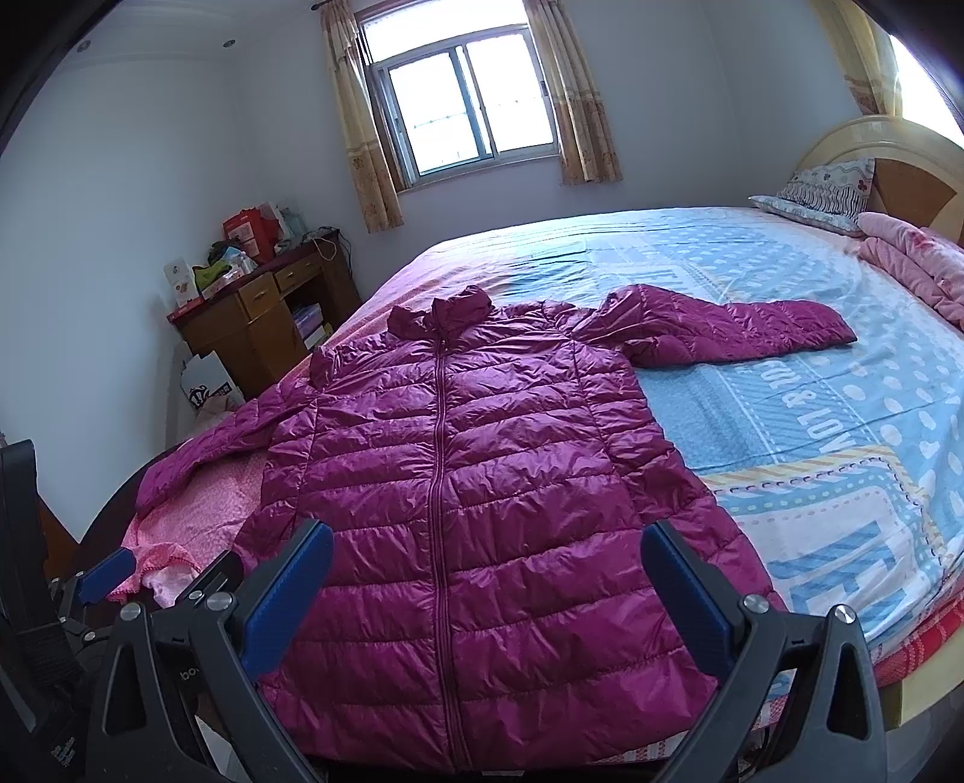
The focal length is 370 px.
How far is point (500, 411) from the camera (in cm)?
34.4
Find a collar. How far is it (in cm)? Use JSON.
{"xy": [450, 316], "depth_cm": 52.3}
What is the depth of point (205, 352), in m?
1.556
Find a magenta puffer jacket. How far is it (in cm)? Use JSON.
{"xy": [487, 461], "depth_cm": 29.4}
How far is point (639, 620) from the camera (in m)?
0.167
